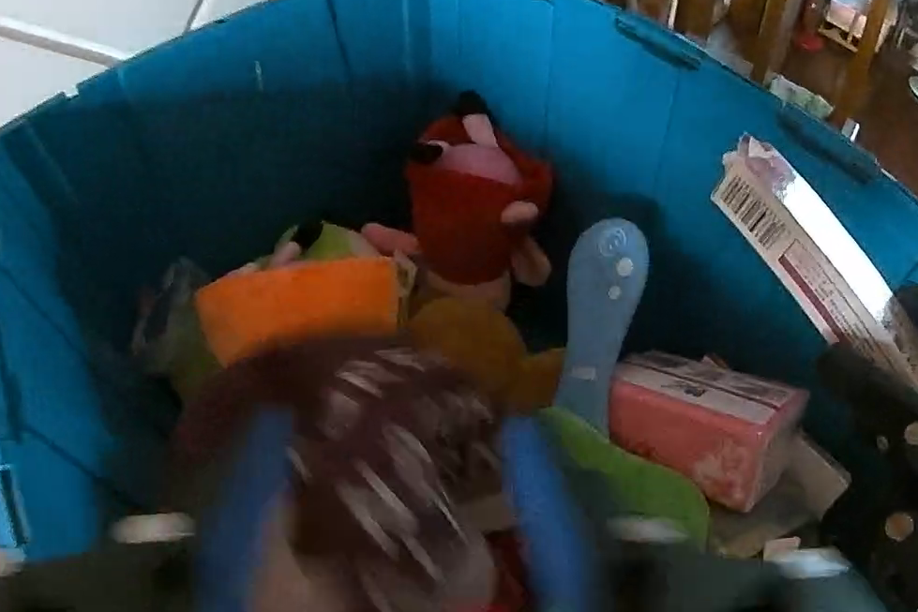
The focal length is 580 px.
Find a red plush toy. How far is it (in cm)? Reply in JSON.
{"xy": [482, 193], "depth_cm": 39.7}
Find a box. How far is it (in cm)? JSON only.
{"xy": [722, 425], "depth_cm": 24.1}
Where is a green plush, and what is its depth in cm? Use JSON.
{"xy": [643, 489], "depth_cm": 24.6}
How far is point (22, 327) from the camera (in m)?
0.22
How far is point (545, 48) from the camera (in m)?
0.37
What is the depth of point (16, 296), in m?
0.24
